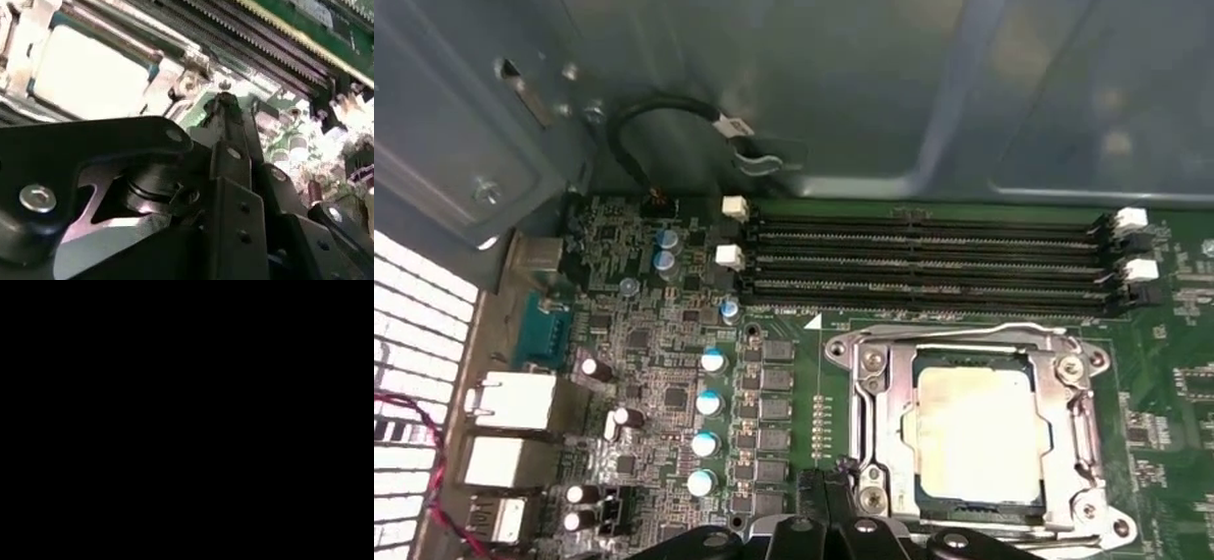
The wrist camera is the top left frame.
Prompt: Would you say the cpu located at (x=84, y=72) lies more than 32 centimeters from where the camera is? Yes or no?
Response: No.

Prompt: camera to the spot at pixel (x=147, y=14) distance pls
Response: Approximately 14.6 centimeters.

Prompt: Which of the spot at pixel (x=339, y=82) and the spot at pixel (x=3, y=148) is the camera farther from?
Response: The spot at pixel (x=339, y=82).

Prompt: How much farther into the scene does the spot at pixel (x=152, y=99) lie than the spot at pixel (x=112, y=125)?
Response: Approximately 6.3 centimeters.

